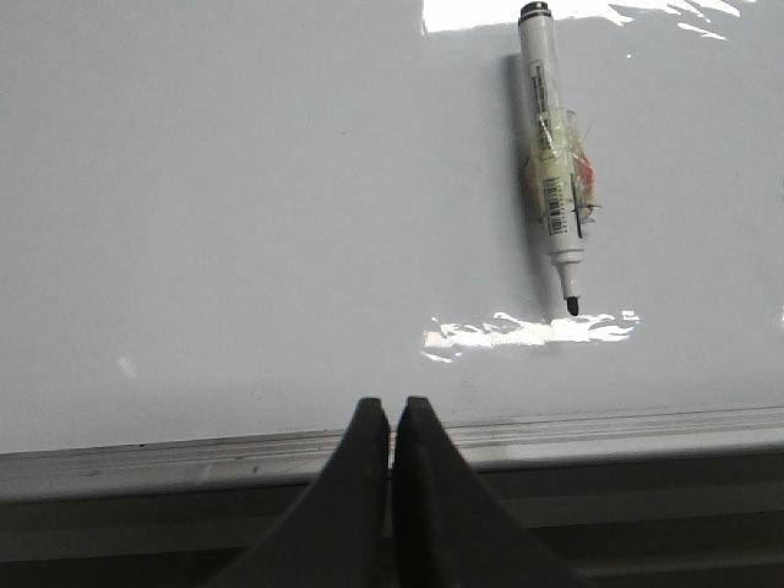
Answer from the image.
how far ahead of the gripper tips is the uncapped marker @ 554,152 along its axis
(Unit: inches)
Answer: Approximately 6.1 inches
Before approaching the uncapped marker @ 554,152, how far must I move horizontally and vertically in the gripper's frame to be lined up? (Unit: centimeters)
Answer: Right: 6.9 centimeters, then up: 2.9 centimeters
